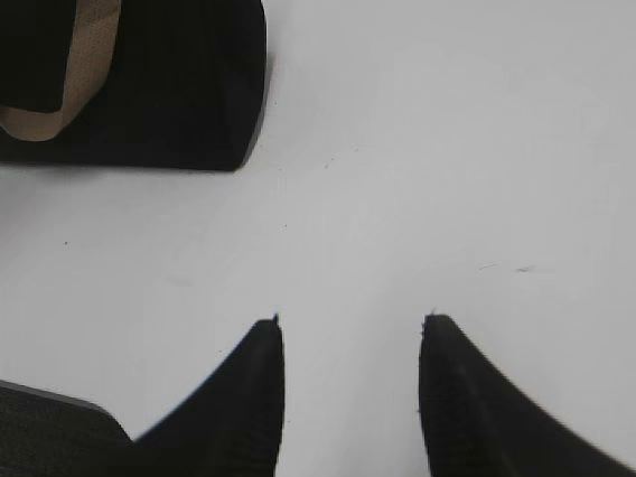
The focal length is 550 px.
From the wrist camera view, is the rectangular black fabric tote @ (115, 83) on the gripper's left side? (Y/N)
Y.

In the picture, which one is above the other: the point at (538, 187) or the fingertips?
The point at (538, 187).

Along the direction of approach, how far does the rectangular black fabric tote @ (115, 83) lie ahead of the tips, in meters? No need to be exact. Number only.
0.28

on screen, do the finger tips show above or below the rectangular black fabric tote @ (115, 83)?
Below.

